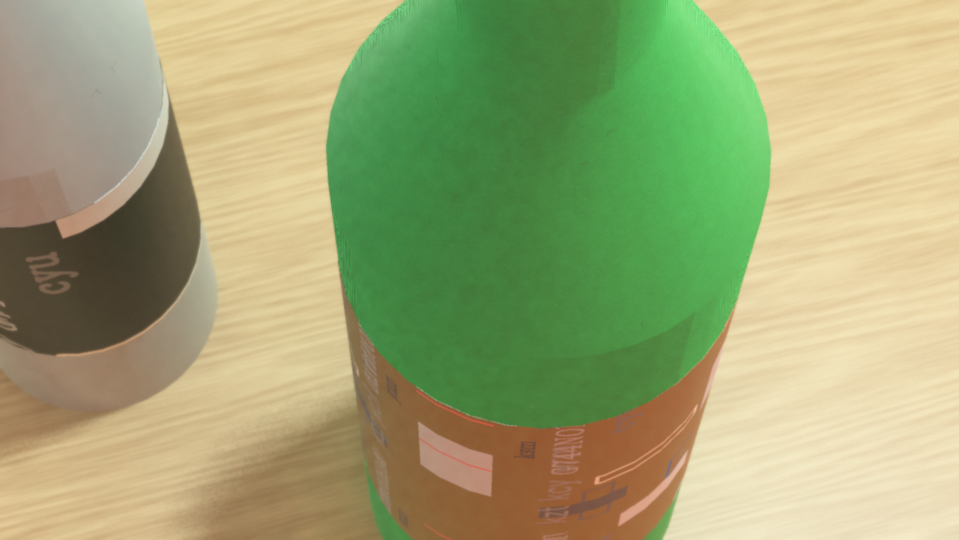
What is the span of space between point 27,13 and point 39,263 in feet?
0.258

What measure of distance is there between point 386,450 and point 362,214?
0.104m

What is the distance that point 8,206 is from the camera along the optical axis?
0.451 meters

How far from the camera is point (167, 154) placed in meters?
0.484

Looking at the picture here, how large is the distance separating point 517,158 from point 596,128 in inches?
0.52

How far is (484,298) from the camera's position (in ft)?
1.206

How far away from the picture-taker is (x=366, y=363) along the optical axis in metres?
0.432

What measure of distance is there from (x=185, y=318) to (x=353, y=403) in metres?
0.049

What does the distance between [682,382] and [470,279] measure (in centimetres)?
6.5

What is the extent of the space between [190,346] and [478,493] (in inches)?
5.26

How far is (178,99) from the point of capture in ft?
1.968

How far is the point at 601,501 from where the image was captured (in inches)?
18.08

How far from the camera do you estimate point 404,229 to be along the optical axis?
369mm

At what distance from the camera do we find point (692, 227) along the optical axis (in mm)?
367

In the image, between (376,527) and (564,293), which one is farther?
(376,527)

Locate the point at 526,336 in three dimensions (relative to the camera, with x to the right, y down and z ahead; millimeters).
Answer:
(8, 11, 372)

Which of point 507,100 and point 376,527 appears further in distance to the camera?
point 376,527

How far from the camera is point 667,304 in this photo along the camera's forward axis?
14.71 inches

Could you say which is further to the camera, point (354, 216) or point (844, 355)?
point (844, 355)

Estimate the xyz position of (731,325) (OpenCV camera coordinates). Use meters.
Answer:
(0.064, 0.014, 0.577)

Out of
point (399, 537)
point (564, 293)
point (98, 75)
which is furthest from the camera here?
point (399, 537)

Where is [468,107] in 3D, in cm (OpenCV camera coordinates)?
(-0.2, -2.4, 34.4)

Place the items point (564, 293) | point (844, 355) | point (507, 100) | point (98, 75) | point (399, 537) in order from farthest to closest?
point (844, 355), point (399, 537), point (98, 75), point (564, 293), point (507, 100)
